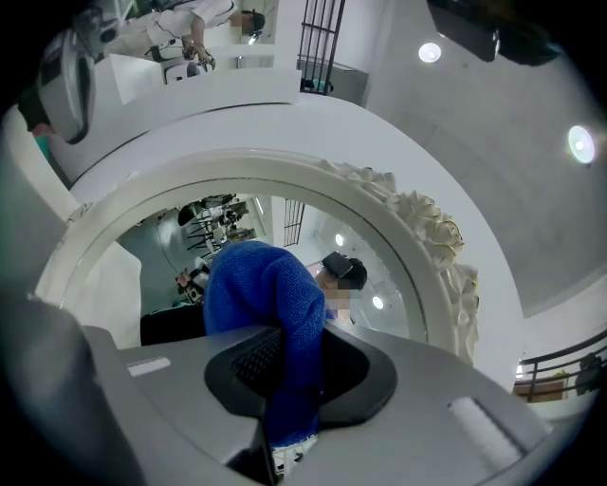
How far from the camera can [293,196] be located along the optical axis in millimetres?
227

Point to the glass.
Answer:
[143, 251]

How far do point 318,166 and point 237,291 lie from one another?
0.186 meters

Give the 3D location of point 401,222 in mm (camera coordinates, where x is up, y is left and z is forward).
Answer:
(26, -116, 149)

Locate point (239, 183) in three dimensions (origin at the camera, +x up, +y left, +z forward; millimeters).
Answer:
(100, 105, 215)

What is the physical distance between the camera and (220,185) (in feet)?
0.695

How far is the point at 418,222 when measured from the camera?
0.460ft

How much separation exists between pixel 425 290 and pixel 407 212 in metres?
0.093

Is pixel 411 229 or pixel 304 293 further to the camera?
pixel 411 229

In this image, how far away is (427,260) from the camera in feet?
0.416

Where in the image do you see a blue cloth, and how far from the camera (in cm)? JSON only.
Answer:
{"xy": [271, 295], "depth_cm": 9.7}

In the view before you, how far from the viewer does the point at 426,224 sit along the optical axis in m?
0.136

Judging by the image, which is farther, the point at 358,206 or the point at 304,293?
the point at 358,206

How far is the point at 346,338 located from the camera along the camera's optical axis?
72mm

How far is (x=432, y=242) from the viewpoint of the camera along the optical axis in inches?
5.04

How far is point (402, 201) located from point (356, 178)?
0.067 metres

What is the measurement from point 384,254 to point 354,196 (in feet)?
0.280

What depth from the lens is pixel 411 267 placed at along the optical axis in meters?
0.141
